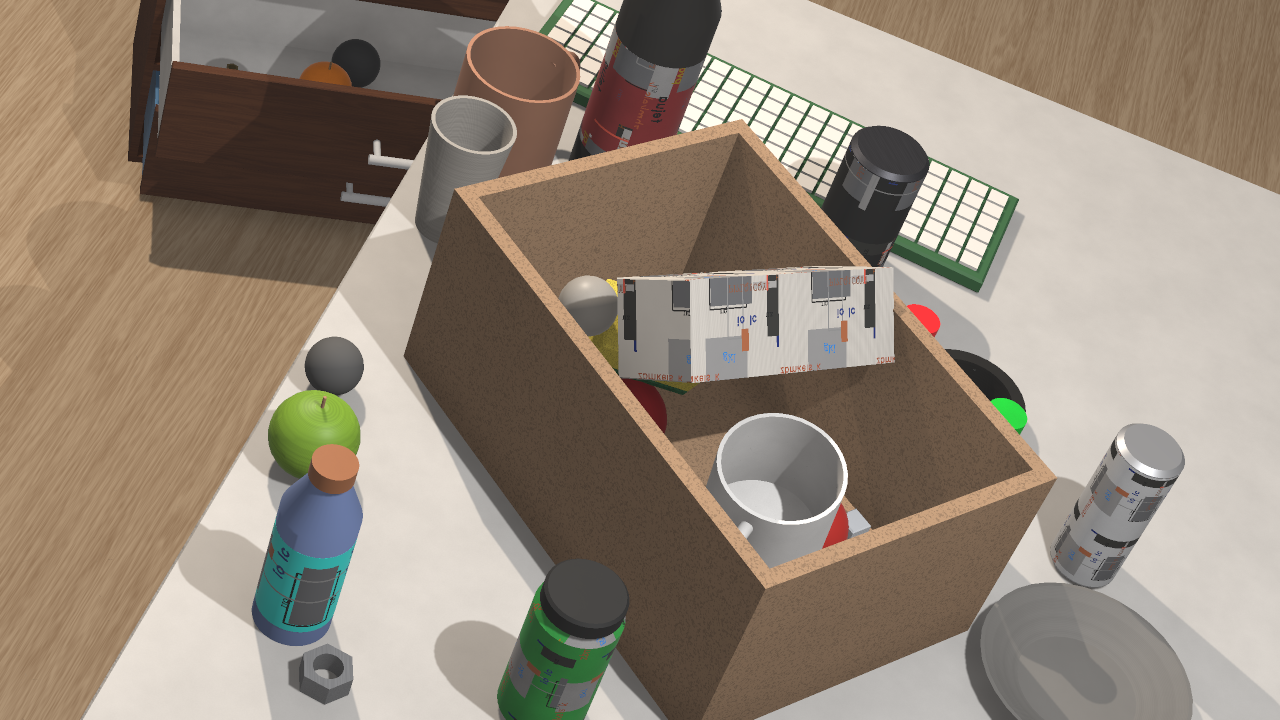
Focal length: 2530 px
**What's the depth to the cup at [460, 155]?
A. 1.0 m
B. 1.9 m
C. 7.3 m
D. 3.7 m**
B

**How far is the bottle at [309, 550] from me, looking through this camera?
A. 1.6 m
B. 1.1 m
C. 0.7 m
D. 0.5 m**
A

**Camera distance of the ball at [590, 303]?
A. 3.8 m
B. 1.8 m
C. 8.3 m
D. 18.0 m**
B

**Need depth of the surface at [1175, 613] from the camera.
A. 1.9 m
B. 1.2 m**
A

**Need depth of the nut at [329, 663] from the camera.
A. 1.6 m
B. 3.2 m
C. 6.0 m**
A

**what depth is the surface at [494, 1] at
A. 2.9 m
B. 1.5 m**
A

